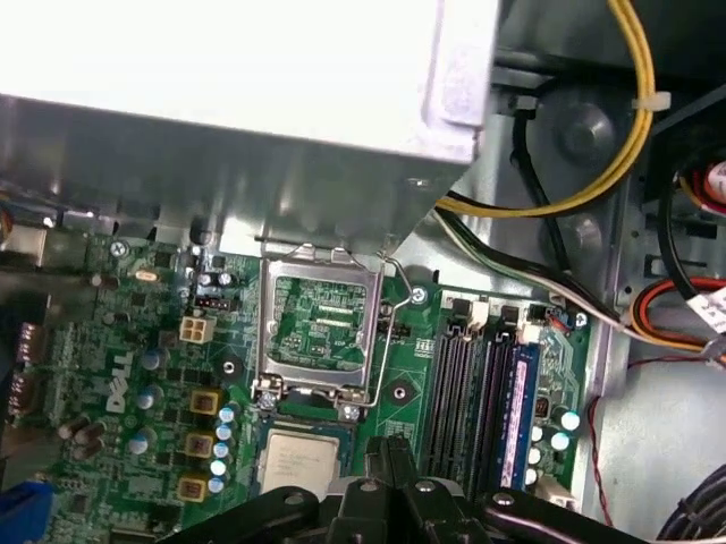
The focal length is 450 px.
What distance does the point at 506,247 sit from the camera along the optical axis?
0.693ft

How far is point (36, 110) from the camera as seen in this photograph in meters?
0.062

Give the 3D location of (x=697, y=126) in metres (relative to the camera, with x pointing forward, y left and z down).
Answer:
(0.176, -0.133, -0.060)

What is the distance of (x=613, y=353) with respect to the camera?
0.206 metres

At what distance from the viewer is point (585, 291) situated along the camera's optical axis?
0.632 feet

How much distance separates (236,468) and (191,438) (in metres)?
0.025

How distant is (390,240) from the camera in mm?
149

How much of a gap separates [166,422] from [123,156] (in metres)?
0.148

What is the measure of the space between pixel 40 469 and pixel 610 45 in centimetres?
29.8

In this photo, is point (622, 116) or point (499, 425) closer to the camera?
point (499, 425)

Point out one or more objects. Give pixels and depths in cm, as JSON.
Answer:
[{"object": "green board", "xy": [102, 316], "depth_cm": 19.8}, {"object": "cpu", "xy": [300, 462], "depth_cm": 19.1}]

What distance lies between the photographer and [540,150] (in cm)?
21.5

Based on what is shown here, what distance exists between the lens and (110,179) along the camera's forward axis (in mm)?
111

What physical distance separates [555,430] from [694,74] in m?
0.168

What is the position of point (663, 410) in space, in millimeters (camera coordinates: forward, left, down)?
(213, -144, 64)

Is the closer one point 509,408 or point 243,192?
point 243,192

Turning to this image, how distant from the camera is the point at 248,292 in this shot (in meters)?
0.200
